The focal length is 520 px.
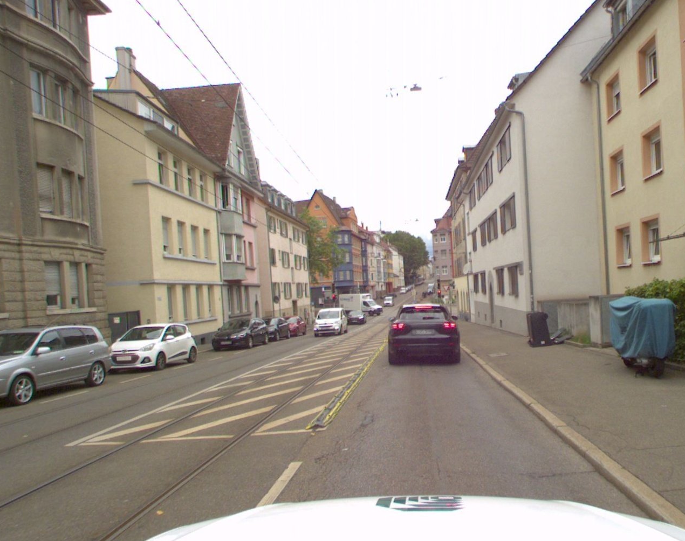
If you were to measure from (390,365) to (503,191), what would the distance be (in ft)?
42.1

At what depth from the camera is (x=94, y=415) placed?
9612mm

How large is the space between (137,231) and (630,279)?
69.2 ft

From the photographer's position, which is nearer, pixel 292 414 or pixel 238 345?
pixel 292 414

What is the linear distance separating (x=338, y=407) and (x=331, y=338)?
71.5 feet

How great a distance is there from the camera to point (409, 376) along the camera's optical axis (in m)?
11.4

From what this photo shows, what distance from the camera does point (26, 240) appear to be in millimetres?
18247

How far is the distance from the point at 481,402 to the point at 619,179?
13595mm

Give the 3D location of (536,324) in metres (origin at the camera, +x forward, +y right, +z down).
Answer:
(15.55, 6.11, 1.65)

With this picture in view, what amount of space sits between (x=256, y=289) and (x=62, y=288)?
2199cm

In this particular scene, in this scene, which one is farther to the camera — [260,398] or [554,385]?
[260,398]

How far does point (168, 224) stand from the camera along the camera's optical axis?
91.5ft

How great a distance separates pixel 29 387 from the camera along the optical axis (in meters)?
11.8

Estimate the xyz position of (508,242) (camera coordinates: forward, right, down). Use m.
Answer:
(22.82, 7.57, -1.22)

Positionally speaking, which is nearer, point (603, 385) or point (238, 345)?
point (603, 385)

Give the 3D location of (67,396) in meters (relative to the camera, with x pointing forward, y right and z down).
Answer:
(12.43, -5.97, 2.81)

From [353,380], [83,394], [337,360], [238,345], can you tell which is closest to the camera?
[353,380]

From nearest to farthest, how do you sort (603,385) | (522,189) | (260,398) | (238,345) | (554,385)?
(603,385), (554,385), (260,398), (522,189), (238,345)

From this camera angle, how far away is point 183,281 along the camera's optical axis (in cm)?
2831

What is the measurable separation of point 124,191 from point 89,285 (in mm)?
6046

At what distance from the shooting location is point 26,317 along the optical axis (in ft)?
59.1

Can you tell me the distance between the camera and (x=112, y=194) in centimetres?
2584

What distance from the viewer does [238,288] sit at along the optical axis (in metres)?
37.8
